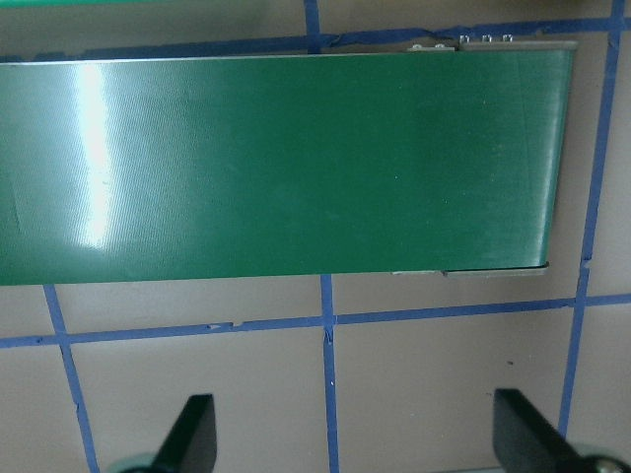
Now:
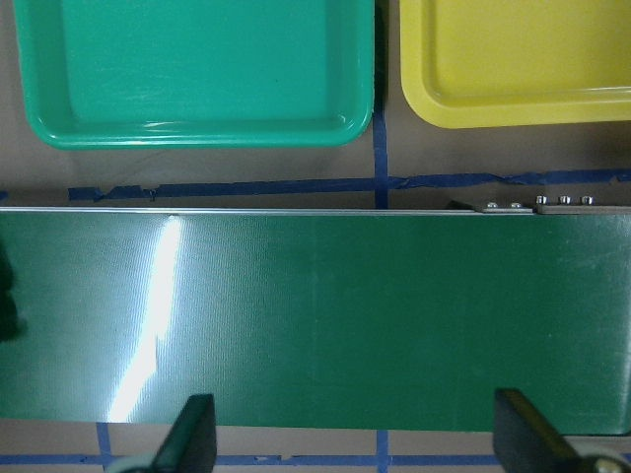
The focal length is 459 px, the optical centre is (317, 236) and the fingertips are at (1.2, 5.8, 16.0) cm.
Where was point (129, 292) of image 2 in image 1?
[60, 150]
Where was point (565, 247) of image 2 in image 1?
[485, 84]
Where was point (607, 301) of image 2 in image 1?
[521, 136]
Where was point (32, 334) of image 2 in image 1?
out of view
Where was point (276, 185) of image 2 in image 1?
[206, 46]
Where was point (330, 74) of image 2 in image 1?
out of view
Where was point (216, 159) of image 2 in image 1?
[143, 19]
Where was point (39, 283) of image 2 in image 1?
out of view
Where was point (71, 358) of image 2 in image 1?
[8, 224]
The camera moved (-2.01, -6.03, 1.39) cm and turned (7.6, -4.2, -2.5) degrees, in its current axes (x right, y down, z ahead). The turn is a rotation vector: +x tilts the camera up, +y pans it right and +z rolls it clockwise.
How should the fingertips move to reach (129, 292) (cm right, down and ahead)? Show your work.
In image 1: (60, 150)
Lens distortion: small
With the camera's turn undone = (60, 150) rotated by (-7.6, 4.2, 2.5) degrees = (109, 204)
Disparity in y = 204 - 292 = -88 px
Pixels from centre = 204 - 236 = -32 px
Depth = (focal length × move down - pixels from centre × move ahead) / disparity = (459 × (-6.03) - (-32) × 1.39) / (-88) = (-2767.77 - (-44.48)) / (-88) = -2723.29 / (-88) = 30.9 cm
Right of the camera = (x - centre x) × depth / focal length = (129 - 317) × 30.9 / 459 = -12.7 cm
Down from the camera = (y - centre y) × depth / focal length = (292 - 236) × 30.9 / 459 = 3.8 cm
From the fingertips = (right, down, depth) - fingertips = (-12.7, 3.8, 30.9) - (1.2, 5.8, 16.0) = (-13.9, -2.0, 14.9) cm
Would closing now pinch that exact spot? no
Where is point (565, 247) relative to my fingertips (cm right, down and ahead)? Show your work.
In image 1: (485, 84)
Lens distortion: small
With the camera's turn undone = (485, 84) rotated by (-7.6, 4.2, 2.5) degrees = (523, 154)
Disparity in y = 154 - 247 = -93 px
Pixels from centre = 154 - 236 = -82 px
Depth = (focal length × move down - pixels from centre × move ahead) / disparity = (459 × (-6.03) - (-82) × 1.39) / (-93) = (-2767.77 - (-113.98)) / (-93) = -2653.79 / (-93) = 28.5 cm
Right of the camera = (x - centre x) × depth / focal length = (565 - 317) × 28.5 / 459 = 15.4 cm
Down from the camera = (y - centre y) × depth / focal length = (247 - 236) × 28.5 / 459 = 0.7 cm
From the fingertips = (right, down, depth) - fingertips = (15.4, 0.7, 28.5) - (1.2, 5.8, 16.0) = (14.2, -5.1, 12.5) cm
Would closing now pinch that exact spot? no
